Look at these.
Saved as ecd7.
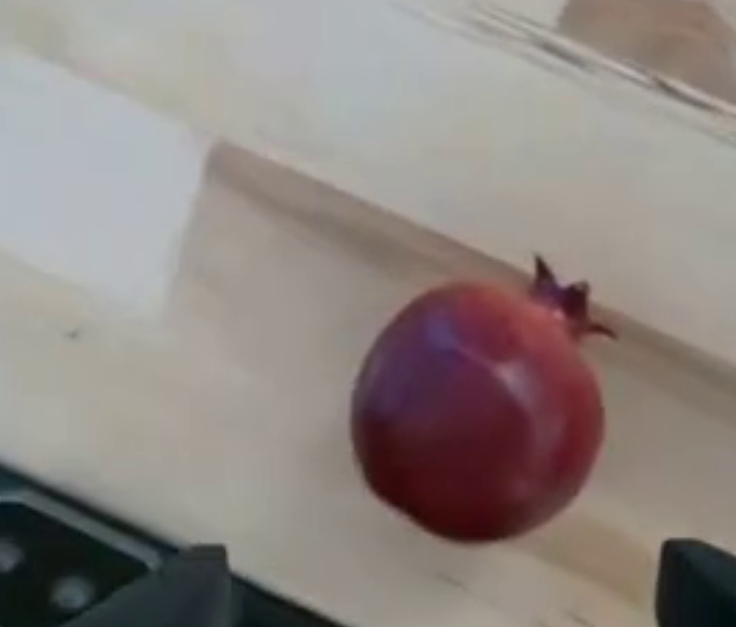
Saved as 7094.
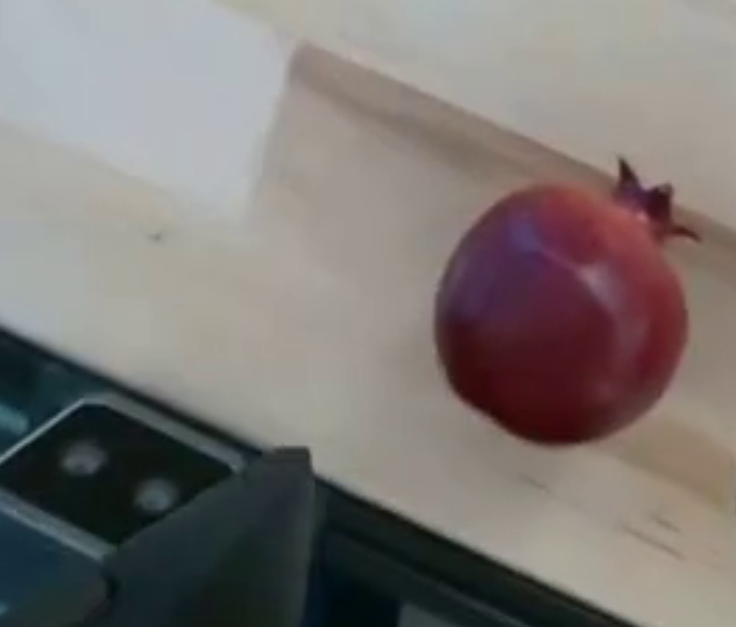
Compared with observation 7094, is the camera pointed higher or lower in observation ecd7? higher
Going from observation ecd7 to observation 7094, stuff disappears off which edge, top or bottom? top
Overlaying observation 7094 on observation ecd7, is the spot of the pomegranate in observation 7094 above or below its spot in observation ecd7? above
